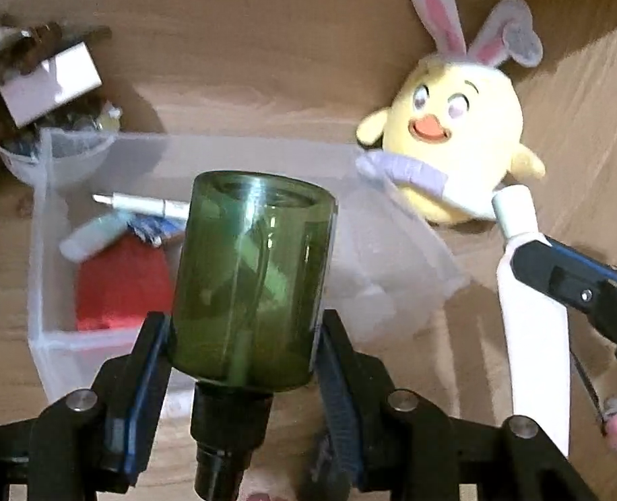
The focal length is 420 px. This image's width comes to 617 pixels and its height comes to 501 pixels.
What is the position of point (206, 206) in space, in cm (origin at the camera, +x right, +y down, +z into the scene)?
(-2.5, -1.1, 9.8)

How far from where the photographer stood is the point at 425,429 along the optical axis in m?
0.07

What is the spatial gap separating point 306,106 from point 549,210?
0.30m

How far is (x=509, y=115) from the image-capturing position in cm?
36.6

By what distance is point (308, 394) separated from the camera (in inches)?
9.90

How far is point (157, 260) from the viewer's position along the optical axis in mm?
248

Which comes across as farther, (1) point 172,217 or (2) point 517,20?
(2) point 517,20

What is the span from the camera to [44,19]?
0.25 m

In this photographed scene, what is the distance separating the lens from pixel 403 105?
0.42 m

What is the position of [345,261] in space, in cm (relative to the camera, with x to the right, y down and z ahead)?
(3.3, 1.0, 36.0)

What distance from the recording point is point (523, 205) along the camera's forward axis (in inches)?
7.12

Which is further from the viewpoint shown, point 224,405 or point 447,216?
point 447,216

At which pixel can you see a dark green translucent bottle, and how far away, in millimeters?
(254, 281), 94 millimeters

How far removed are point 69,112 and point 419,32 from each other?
0.38 m

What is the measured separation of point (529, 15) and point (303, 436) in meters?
0.48

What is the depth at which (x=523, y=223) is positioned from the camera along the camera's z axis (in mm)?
180

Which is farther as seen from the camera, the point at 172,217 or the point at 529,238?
the point at 172,217

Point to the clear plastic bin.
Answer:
(56, 322)

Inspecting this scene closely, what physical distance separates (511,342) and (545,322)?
0.02 metres
